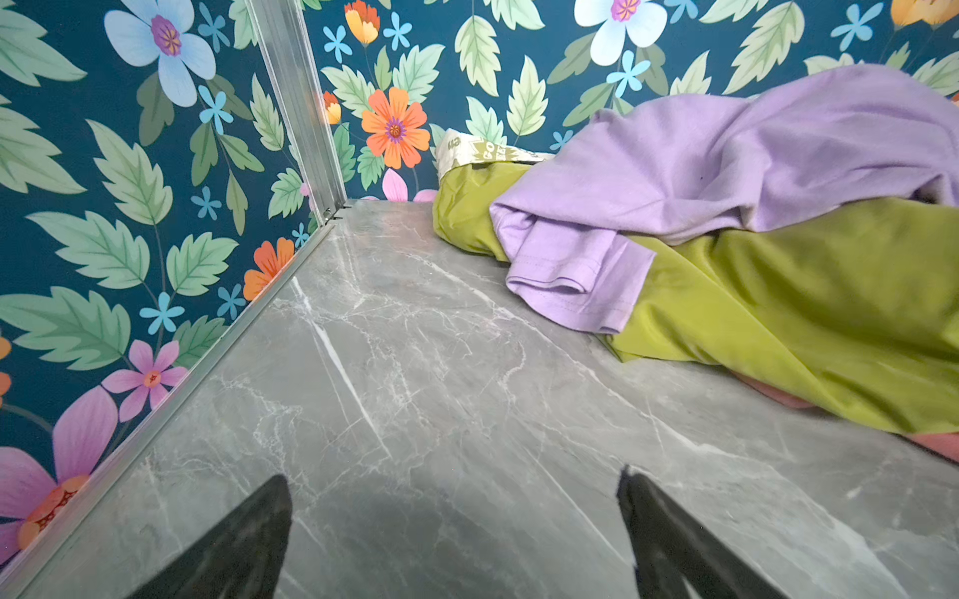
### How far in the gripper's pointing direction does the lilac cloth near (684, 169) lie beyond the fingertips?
About 232 mm

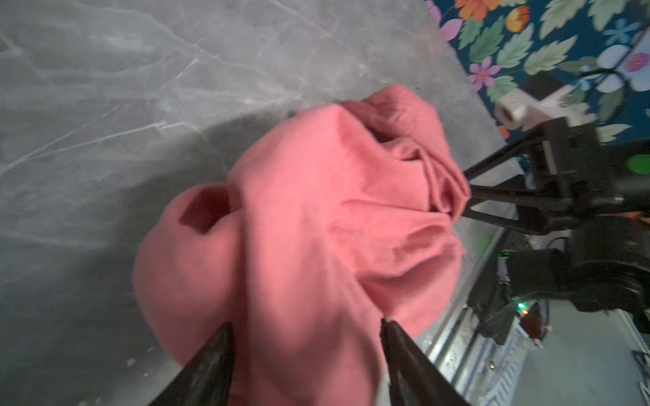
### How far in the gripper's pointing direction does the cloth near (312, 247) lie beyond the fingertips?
About 31 mm

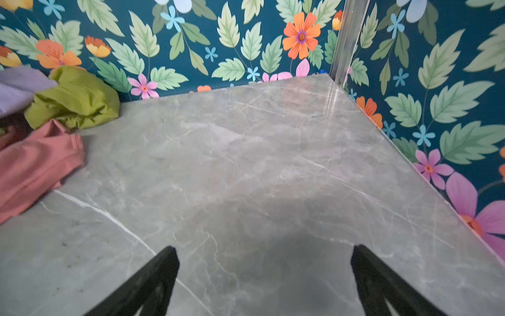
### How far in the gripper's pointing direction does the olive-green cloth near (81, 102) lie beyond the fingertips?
About 253 mm

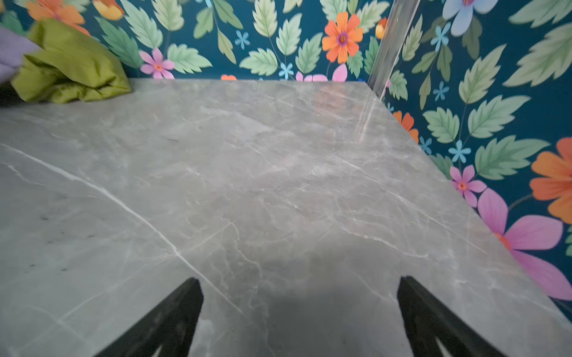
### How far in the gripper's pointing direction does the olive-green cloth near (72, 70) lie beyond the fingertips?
About 255 mm

